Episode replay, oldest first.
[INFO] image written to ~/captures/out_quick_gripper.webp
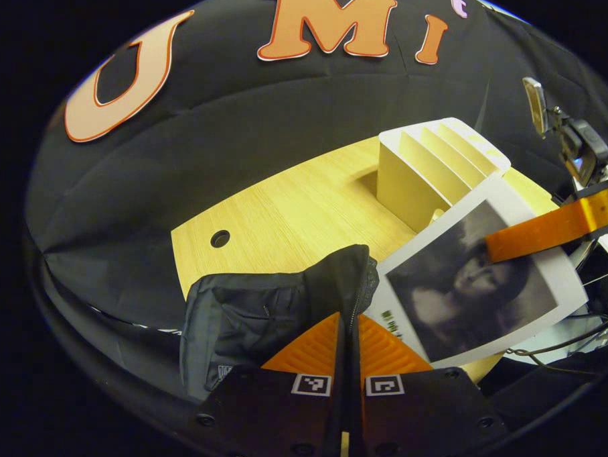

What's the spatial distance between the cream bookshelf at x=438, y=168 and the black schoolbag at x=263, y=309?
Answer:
46.3 centimetres
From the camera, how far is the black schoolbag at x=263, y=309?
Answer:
32.3 centimetres
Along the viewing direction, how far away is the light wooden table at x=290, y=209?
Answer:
54.3 centimetres
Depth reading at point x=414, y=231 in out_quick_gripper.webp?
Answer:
44.4 centimetres
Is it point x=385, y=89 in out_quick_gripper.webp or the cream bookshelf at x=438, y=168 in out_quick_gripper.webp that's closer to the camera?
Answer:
The cream bookshelf at x=438, y=168 in out_quick_gripper.webp
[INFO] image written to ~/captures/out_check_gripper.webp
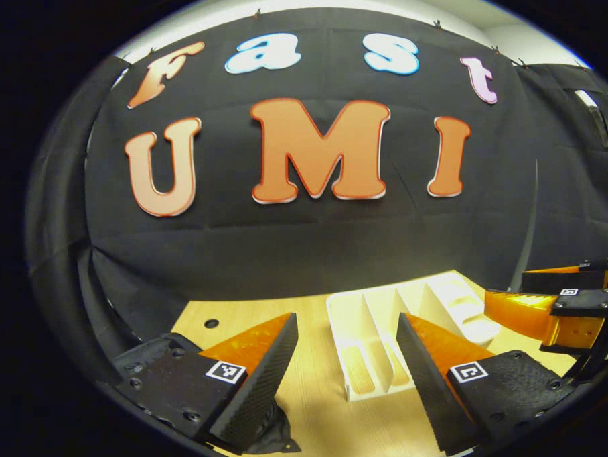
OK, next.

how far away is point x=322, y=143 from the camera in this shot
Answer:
44.2 centimetres
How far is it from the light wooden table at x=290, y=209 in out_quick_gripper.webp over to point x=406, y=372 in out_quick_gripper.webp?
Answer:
50.1 centimetres
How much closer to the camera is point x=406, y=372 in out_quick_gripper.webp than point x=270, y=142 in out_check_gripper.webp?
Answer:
36.9 centimetres
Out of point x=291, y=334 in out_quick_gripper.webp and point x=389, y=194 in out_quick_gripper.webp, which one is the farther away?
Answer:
Point x=389, y=194 in out_quick_gripper.webp
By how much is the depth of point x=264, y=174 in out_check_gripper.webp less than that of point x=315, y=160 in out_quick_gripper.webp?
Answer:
20.8 centimetres
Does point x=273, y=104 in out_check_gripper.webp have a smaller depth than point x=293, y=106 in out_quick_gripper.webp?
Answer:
Yes
